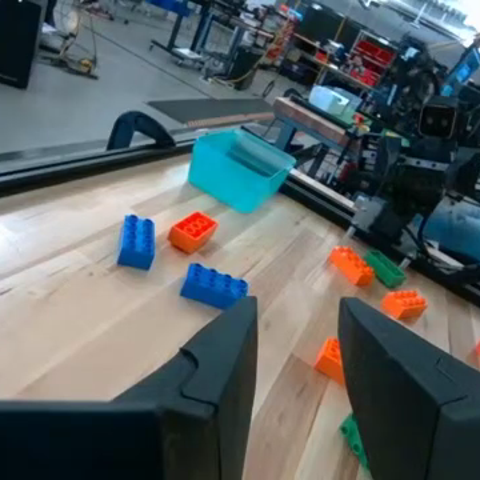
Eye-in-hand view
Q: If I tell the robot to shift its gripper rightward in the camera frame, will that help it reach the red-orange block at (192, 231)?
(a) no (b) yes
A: (a)
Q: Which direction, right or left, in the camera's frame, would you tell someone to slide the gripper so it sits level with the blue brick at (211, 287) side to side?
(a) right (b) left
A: (b)
